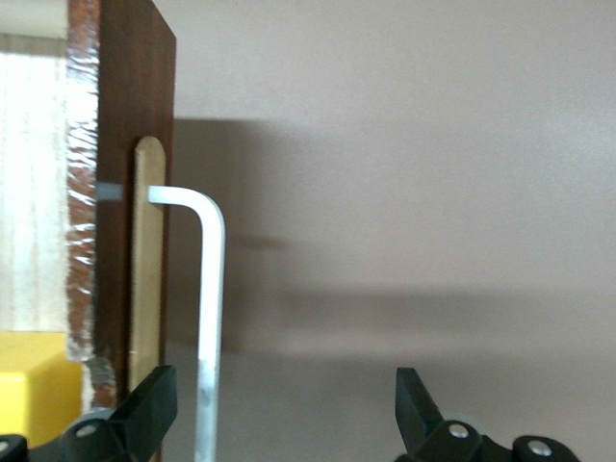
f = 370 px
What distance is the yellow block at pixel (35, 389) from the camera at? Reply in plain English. About 14.8 cm.
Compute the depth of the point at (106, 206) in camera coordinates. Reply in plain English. Roughly 12.6 cm from the viewpoint.
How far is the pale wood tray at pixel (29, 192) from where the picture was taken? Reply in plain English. Roughly 19.0 cm from the viewpoint.
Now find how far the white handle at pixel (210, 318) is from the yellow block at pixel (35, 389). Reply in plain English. The distance is about 7.5 cm.
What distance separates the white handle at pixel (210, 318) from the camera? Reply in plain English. It's about 15.3 cm away.
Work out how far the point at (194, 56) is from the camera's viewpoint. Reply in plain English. It's roughly 29.2 cm from the lens.
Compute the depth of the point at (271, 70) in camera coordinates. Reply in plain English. The point at (271, 70) sits about 29.1 cm away.
